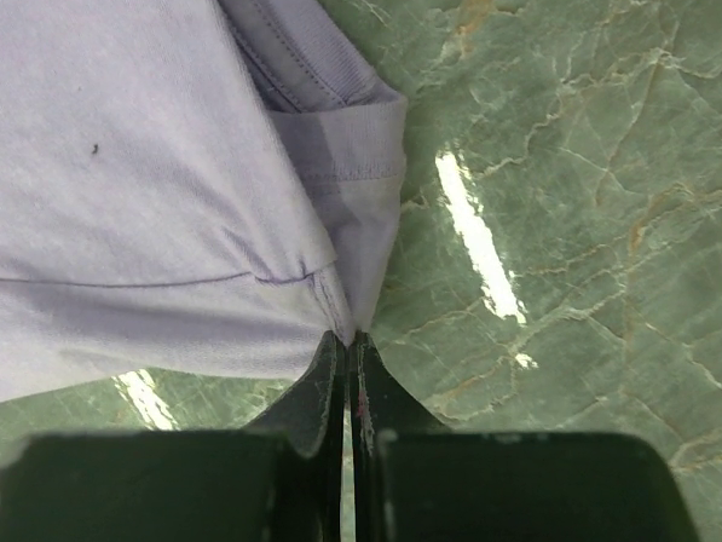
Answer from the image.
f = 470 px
<question>What is the distance between the camera and point (698, 396) (centimeters)? Tell me briefly.</question>
<answer>It's roughly 17cm from the lens.</answer>
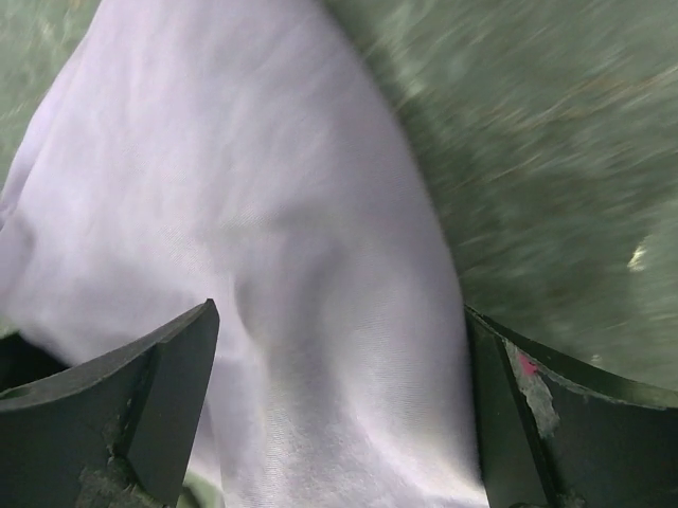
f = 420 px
<question>What is the distance between the camera and point (578, 406) (centimeters)? Tell me briefly.</question>
<answer>It's roughly 7cm from the lens.</answer>
